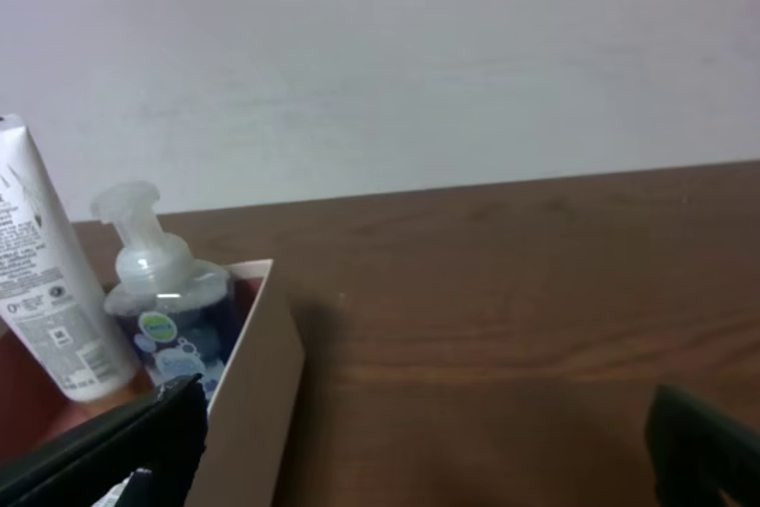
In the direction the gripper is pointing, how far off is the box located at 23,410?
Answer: 16.6 centimeters.
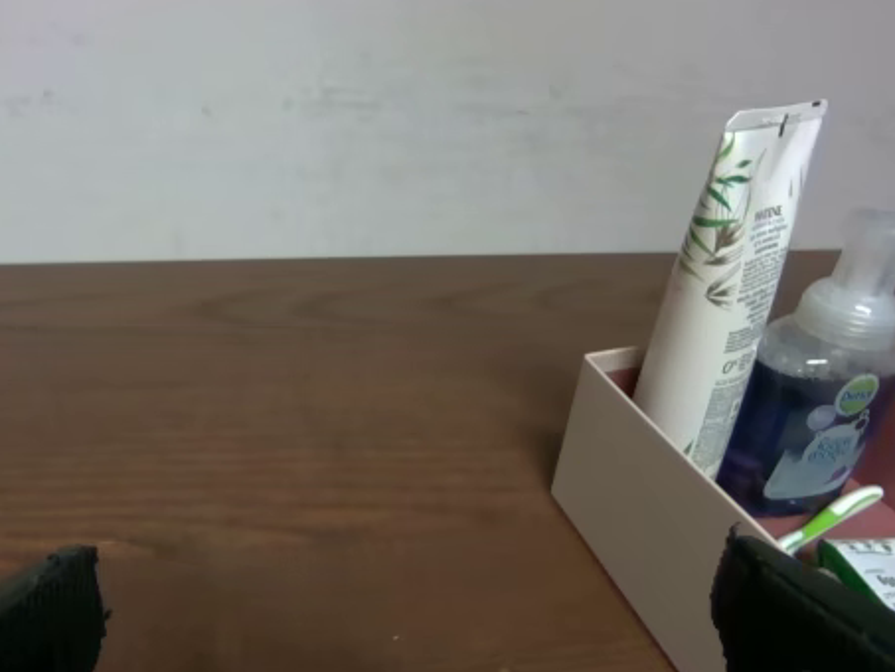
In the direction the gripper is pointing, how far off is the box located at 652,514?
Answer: 14.1 centimeters.
